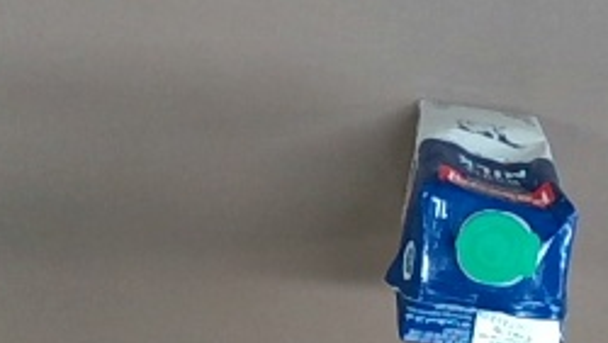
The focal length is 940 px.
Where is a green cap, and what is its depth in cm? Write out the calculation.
Pixel: (494, 246)
Edges: (456, 248), (541, 248)
Size in pixels = 541 - 456 = 85 px
True size ≈ 3.6 cm
Distance from the camera = focal length * true size / size in pixels = 940 * 3.6 / 85 = 39.8 cm
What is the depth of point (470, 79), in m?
0.598
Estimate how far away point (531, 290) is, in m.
0.408
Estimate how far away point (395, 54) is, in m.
0.597
